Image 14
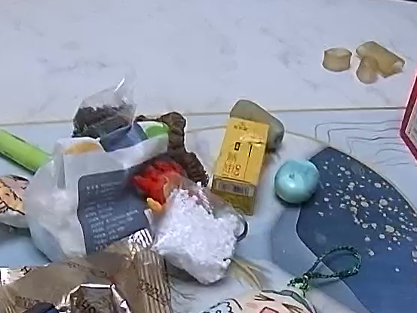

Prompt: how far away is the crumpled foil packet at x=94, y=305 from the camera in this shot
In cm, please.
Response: 27.4 cm

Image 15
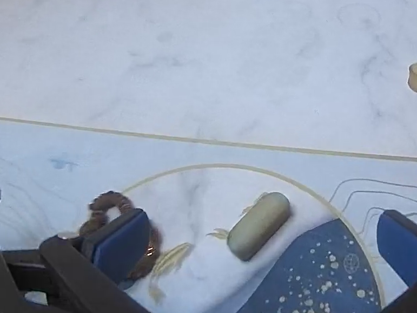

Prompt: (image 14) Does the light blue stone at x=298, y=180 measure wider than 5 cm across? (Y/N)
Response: N

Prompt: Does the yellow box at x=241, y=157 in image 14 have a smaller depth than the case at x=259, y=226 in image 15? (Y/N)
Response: N

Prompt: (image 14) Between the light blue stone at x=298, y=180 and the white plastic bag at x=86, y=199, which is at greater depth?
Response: the light blue stone

